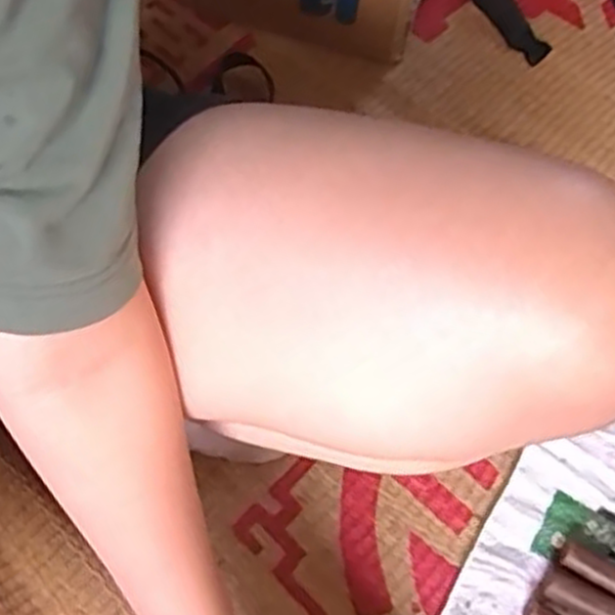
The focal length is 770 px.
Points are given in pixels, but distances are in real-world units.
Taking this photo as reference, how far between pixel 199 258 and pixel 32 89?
4.20 inches

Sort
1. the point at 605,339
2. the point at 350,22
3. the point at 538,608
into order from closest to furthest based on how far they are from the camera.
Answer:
the point at 605,339
the point at 538,608
the point at 350,22

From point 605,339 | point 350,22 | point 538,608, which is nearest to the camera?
point 605,339

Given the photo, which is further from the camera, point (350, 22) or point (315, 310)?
point (350, 22)

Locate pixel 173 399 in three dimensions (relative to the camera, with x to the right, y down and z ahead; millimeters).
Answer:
(-60, 40, 344)

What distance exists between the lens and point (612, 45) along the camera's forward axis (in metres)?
0.791

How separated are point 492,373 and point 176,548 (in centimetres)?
17.9

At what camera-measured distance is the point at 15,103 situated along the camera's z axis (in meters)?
0.241

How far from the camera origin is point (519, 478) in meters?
0.591

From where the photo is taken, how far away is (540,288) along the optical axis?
0.277m

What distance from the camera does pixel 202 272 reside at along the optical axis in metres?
0.323

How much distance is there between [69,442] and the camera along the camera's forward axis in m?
0.328

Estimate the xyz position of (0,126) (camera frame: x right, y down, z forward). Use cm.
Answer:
(-10.2, -6.0, 24.3)

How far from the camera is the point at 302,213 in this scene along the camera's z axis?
0.309m

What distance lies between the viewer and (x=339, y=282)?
11.73 inches

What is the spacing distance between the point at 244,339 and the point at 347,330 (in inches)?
1.83

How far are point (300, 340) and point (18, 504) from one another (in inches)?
13.53

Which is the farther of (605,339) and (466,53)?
(466,53)

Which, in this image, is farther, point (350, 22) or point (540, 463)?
point (350, 22)

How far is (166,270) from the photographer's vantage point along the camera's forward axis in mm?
330

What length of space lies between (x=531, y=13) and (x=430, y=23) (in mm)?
105

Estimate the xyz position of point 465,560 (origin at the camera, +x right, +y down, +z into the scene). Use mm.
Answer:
(110, 175, 568)

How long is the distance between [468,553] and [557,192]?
35.4 cm
